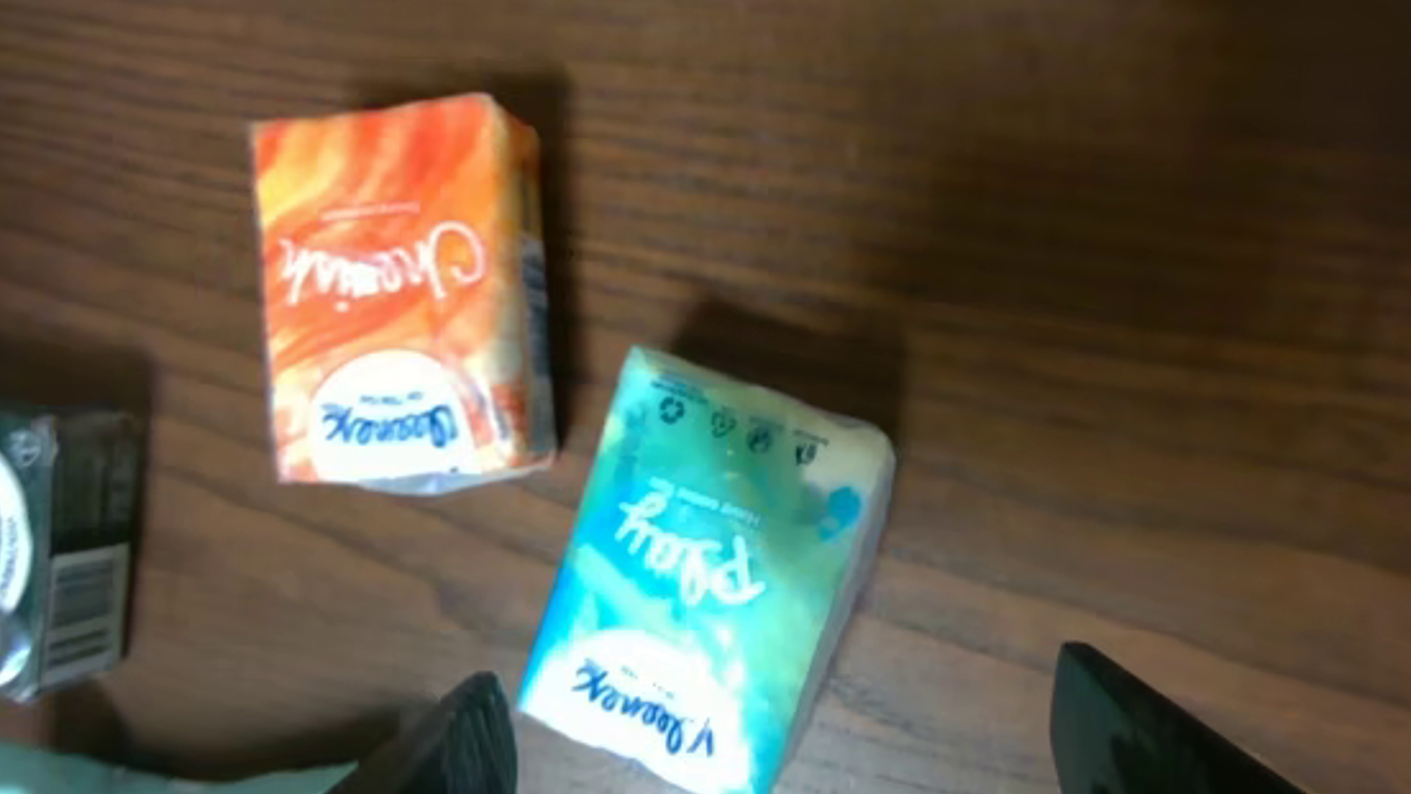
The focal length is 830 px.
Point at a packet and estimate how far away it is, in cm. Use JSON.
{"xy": [720, 554], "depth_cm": 14.6}
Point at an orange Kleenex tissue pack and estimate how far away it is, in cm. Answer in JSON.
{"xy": [395, 188], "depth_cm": 15.7}
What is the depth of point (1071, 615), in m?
0.165
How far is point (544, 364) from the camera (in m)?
0.175
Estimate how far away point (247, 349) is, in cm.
19.7
